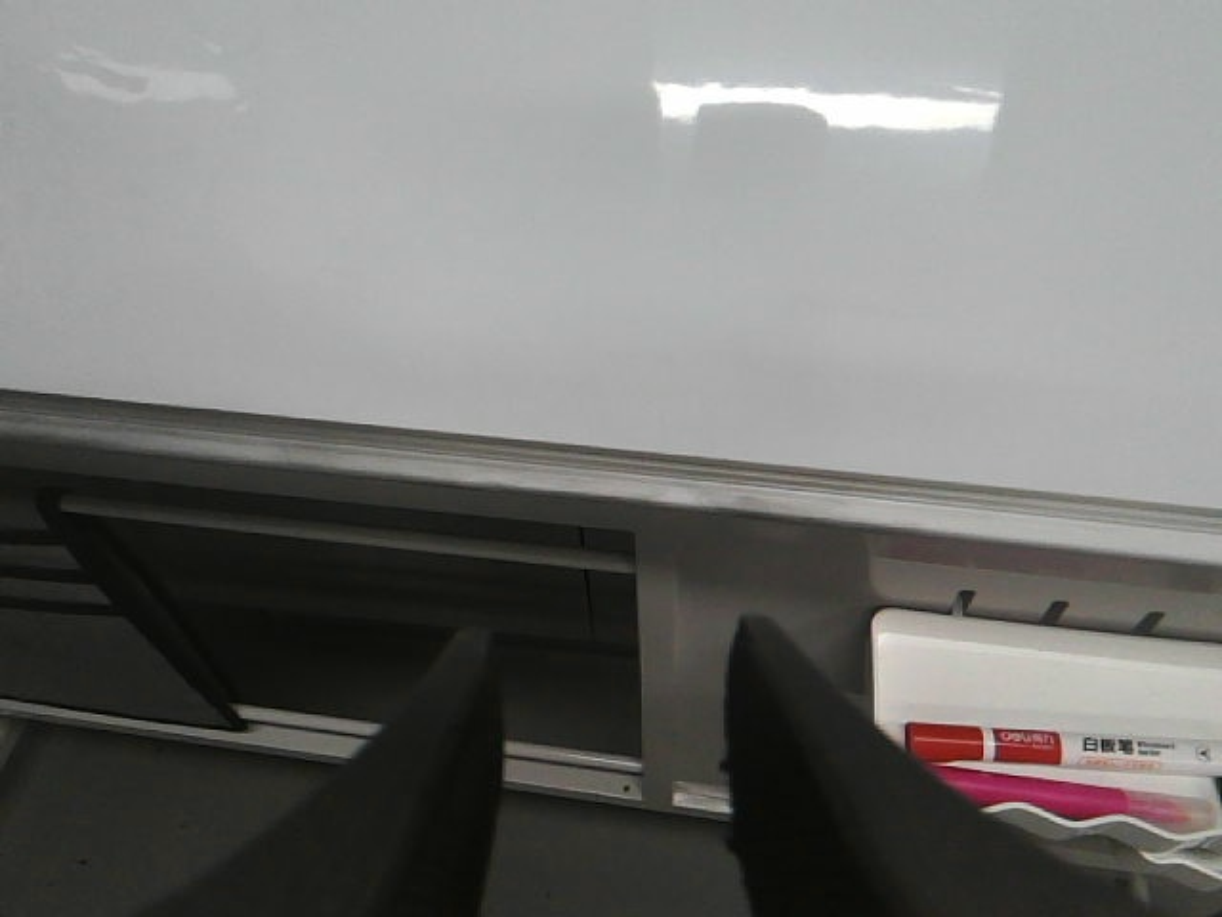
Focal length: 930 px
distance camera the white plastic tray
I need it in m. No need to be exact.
Roughly 0.43 m.
